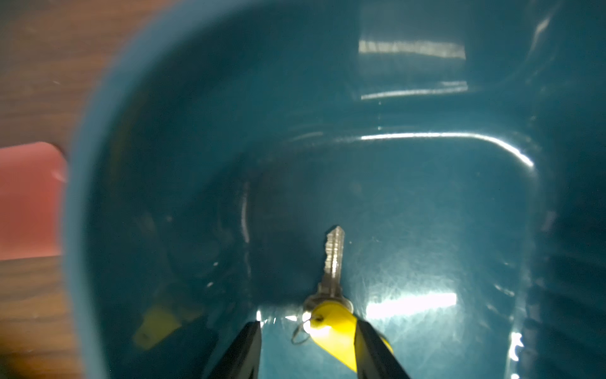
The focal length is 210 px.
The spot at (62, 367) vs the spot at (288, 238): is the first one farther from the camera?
Yes
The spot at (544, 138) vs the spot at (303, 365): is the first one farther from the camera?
No
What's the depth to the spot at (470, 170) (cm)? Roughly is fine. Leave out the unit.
9
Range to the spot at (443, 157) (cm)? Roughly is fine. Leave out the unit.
9
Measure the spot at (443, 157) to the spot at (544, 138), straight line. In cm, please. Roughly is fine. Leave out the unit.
4
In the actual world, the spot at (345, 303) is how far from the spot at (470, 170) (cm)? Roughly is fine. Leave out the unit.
8
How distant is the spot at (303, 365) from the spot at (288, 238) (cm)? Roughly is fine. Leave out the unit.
6
